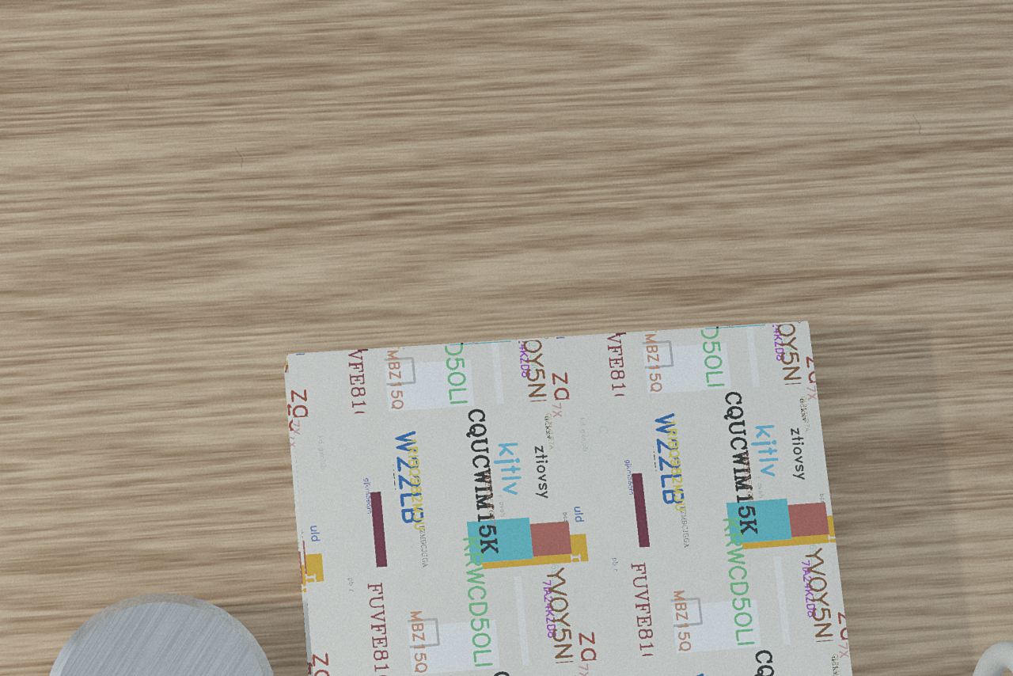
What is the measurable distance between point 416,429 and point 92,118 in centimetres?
18.1

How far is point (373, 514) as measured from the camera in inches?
41.21

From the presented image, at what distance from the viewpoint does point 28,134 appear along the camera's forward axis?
1091 mm

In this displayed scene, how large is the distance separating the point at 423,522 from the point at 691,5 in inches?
9.79

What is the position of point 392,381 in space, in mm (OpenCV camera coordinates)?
(-43, 17, 1060)

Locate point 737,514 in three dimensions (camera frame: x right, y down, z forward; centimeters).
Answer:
(8.8, 6.8, 106.5)

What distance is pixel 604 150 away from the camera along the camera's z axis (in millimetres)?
1120

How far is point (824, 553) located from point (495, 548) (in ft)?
0.415

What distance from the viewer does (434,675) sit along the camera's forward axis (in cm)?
103.5

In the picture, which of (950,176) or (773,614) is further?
(950,176)

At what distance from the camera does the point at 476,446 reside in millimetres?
1058

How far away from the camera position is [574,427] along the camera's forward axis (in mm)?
1065

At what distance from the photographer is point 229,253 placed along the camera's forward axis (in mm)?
1090

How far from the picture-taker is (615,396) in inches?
42.13

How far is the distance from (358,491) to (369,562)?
0.027 meters

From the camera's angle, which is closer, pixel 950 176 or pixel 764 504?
pixel 764 504

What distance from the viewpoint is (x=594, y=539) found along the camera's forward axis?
3.464 feet

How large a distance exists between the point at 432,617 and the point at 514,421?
8.2 cm

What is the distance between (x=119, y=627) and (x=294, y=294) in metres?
0.155

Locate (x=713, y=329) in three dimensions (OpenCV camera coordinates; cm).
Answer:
(8.0, -0.3, 108.2)
